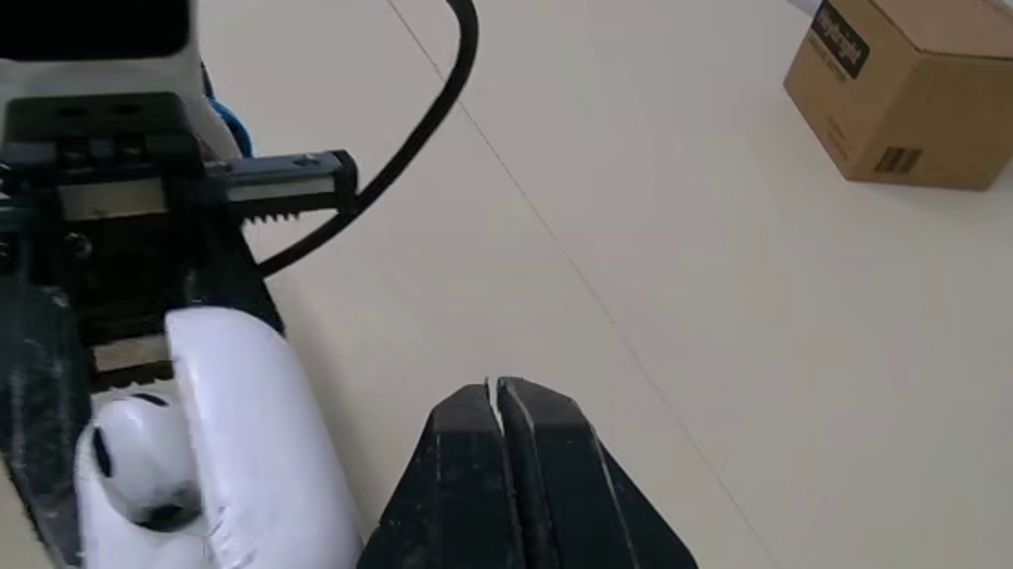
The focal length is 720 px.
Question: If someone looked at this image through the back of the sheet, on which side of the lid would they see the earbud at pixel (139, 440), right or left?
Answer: right

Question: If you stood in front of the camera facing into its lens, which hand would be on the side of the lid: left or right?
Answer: left

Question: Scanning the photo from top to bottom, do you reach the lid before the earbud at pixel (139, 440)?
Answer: yes

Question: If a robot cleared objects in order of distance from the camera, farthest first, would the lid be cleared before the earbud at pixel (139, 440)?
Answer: yes

